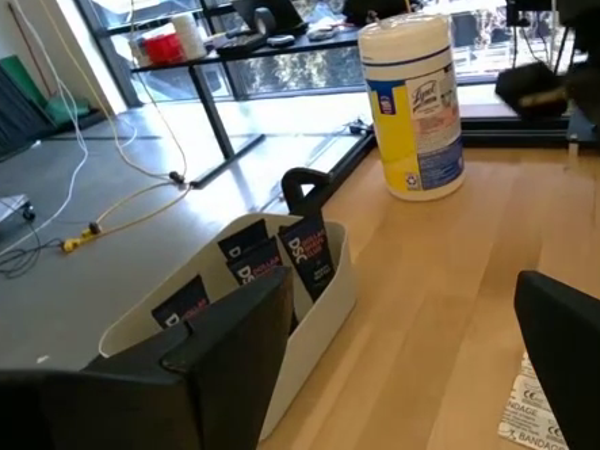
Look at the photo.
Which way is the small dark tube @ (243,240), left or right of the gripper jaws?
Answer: Looks like left.
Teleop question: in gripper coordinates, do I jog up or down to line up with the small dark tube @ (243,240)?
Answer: You'd move down.
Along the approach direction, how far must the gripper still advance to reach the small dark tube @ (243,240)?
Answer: 26.3 cm more.
